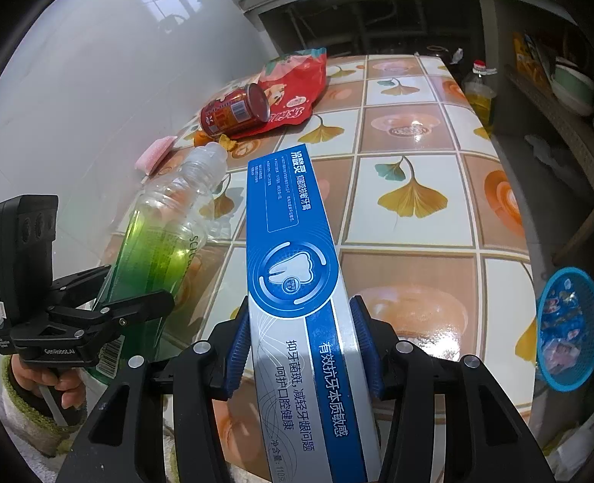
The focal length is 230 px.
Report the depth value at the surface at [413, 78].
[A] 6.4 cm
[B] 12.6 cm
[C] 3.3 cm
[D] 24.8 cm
D
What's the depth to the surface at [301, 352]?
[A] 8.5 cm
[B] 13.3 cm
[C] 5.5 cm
A
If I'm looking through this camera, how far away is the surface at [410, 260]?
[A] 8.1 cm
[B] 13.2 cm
B
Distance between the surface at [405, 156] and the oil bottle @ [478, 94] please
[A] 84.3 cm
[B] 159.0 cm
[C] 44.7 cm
A
